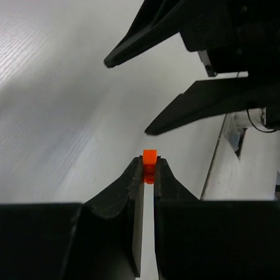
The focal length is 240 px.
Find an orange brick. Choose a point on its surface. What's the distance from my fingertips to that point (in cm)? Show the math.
Where the fingertips would meet: pixel (149, 163), depth: about 14.9 cm
Orange brick: pixel (148, 156), depth: about 14.1 cm
Forward = object depth - fingertip depth = 14.1 - 14.9 = -0.8 cm
Right of the fingertips: about -0.1 cm
Down from the fingertips: about -0.6 cm
Distance = sqrt(forward^2 + right^2 + down^2) = sqrt((-0.8)^2 + (-0.1)^2 + (-0.6)^2) = 1.0 cm
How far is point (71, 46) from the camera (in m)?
0.309
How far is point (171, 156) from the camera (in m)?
0.460
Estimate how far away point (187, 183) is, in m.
0.499
